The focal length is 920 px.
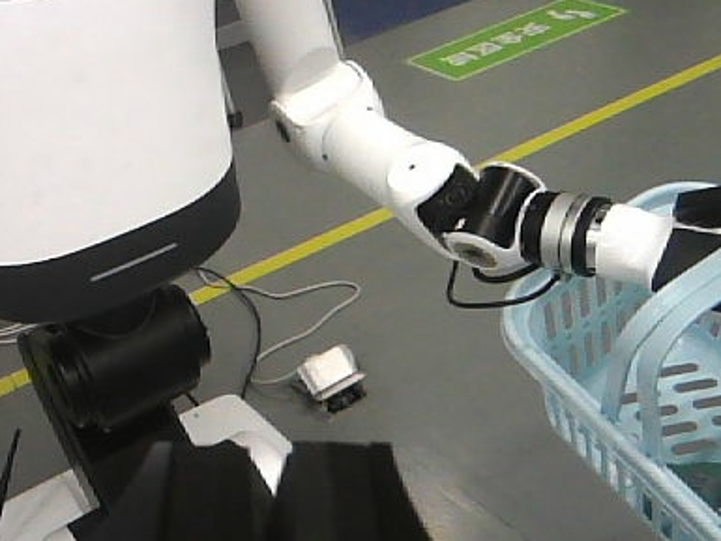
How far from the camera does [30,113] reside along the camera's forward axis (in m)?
0.617

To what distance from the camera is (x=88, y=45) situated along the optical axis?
2.037 ft

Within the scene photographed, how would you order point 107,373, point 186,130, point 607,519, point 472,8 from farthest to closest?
point 472,8 > point 607,519 > point 107,373 > point 186,130

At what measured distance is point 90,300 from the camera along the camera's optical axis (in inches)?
27.52

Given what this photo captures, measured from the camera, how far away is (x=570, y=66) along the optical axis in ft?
9.765

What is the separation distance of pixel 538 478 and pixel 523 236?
2.919 feet

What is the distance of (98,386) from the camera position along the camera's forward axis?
81.3cm

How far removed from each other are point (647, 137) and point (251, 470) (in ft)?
8.350

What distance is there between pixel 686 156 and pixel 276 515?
2463mm

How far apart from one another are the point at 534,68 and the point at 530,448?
1702mm

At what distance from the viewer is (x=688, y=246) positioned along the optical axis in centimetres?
67.3

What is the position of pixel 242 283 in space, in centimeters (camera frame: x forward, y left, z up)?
(210.4, 27.3, -3.0)

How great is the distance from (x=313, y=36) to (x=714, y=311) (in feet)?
1.399

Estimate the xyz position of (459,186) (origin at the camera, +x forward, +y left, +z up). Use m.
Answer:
(0.787, -0.083, 0.071)

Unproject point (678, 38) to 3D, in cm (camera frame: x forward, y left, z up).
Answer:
(304.5, -100.1, 73.8)

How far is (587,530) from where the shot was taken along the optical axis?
4.769ft

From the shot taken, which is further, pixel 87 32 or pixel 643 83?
pixel 643 83

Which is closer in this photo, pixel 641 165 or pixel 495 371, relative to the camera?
pixel 495 371

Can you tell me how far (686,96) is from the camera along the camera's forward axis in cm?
269.3

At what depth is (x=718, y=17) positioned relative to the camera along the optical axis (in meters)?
3.139

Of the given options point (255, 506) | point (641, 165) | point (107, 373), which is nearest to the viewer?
point (255, 506)

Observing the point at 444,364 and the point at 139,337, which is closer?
the point at 139,337

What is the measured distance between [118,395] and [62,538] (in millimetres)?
240
